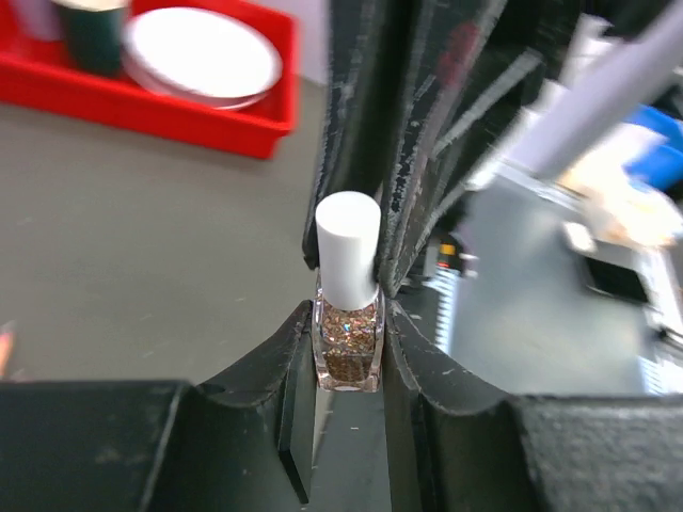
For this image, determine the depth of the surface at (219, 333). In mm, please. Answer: 447 millimeters.
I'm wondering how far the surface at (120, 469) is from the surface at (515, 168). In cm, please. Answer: 87.4 centimeters.
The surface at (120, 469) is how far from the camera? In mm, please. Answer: 31 millimeters.
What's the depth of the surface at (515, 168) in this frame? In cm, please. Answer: 81.0 centimeters.
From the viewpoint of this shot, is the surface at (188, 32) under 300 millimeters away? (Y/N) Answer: N.
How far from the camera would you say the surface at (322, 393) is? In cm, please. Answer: 45.3 centimeters.
